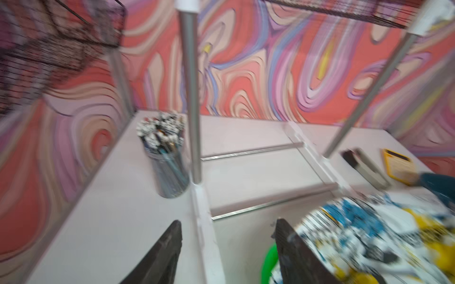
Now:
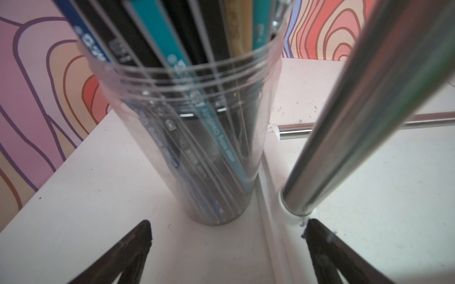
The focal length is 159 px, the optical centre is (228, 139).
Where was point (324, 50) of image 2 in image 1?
[234, 111]
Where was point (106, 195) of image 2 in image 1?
[120, 193]
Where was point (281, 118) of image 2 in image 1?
[205, 152]
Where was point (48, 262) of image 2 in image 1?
[100, 220]
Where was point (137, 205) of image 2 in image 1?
[137, 195]
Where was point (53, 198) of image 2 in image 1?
[92, 198]
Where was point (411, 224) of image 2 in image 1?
[244, 189]
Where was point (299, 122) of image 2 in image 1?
[213, 153]
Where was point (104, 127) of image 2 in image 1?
[109, 162]
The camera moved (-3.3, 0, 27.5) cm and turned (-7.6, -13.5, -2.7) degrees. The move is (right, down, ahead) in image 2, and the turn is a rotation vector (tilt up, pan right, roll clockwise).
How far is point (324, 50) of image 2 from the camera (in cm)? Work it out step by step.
Match in image 1: (234, 111)
Lens distortion: small, but non-square pixels can throw off triangulation
Depth by eye ≈ 37.7 cm
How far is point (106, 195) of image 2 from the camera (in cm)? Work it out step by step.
Match in image 1: (120, 193)
Lens distortion: small
Corrected for the turn = (120, 193) rotated by (7.6, 13.5, 2.7) degrees = (169, 162)
Shift in x = 169 − 106 = 63 px
Pixels from centre = 169 − 228 = -59 px
Depth = (focal length × move right − pixels from centre × move ahead) / shift = (159 × (-3.3) − (-59) × 27.5) / 63 = (-524.7 − (-1622.5)) / 63 = 1097.8 / 63 = 17.4 cm
